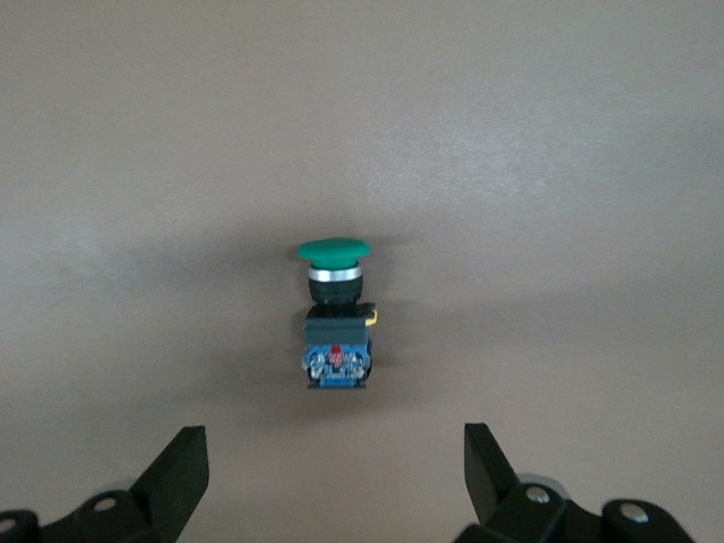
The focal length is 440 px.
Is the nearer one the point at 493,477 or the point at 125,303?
the point at 493,477

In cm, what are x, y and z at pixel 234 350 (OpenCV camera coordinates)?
(-7.8, 4.6, 26.1)

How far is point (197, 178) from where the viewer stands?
24.7cm

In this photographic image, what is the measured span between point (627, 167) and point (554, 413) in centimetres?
14.5

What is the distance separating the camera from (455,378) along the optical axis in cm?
25.7

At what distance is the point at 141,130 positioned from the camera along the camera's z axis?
0.802 feet

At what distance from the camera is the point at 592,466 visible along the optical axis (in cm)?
26.1

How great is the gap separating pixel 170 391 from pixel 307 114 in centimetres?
18.5

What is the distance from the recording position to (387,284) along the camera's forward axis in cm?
25.1

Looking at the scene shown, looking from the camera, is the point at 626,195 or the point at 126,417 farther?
the point at 126,417

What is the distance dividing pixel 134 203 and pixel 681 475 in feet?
1.184

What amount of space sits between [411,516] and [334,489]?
2.02 inches

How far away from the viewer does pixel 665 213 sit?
23.7 cm

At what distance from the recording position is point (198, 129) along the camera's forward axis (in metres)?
0.243

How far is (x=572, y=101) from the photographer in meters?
0.230

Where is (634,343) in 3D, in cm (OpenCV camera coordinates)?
(15.4, 4.0, 24.9)

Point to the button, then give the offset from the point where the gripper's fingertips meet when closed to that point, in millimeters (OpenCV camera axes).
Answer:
(335, 319), offset (-4, -36, 58)

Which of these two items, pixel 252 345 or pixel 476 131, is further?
pixel 252 345
